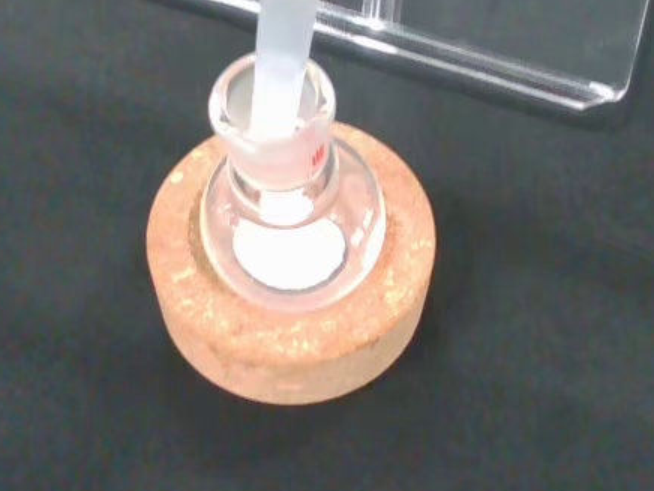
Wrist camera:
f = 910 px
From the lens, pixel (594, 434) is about 25.4cm away.
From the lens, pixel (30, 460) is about 24.5cm away.
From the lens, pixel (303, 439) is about 25.0cm away.
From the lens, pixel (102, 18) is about 32.5cm away.
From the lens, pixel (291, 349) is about 23.0cm away.
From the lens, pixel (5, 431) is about 24.8cm away.
